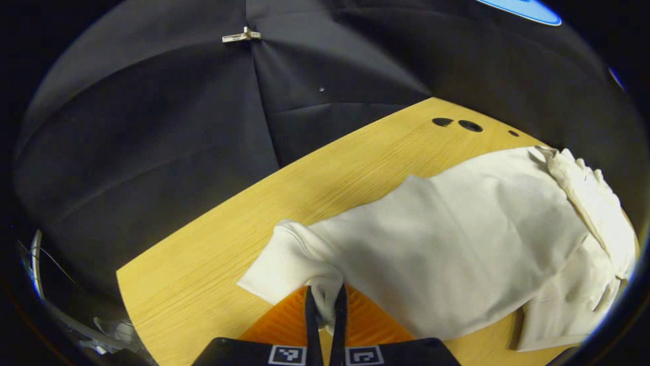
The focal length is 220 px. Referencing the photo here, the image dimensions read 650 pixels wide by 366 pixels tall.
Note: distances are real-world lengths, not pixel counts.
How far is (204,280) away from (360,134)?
12.13 inches

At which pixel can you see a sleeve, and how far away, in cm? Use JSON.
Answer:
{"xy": [290, 262], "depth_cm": 14.8}

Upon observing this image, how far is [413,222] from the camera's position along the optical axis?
18.2 centimetres

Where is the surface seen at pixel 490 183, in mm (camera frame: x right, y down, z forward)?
(198, -4, 201)

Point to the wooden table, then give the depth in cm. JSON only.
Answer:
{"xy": [202, 265], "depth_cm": 16.0}

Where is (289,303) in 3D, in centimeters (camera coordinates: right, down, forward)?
(-2.0, 7.7, 10.2)

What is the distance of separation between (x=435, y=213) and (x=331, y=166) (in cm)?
13.9

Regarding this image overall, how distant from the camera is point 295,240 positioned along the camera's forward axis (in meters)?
0.162

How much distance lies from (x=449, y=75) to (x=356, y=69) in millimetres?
229

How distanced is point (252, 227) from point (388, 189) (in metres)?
0.150

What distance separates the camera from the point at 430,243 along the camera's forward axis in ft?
0.535

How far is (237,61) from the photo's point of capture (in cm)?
43.3

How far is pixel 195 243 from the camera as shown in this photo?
0.588 feet

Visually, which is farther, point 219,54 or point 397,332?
point 219,54

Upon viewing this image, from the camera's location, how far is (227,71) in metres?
0.435

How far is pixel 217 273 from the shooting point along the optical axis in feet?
0.504

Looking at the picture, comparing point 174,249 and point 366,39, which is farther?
point 366,39

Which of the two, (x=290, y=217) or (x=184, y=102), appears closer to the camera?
(x=290, y=217)

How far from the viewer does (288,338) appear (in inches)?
2.70

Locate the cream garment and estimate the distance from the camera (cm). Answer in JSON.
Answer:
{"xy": [463, 239], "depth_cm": 16.1}
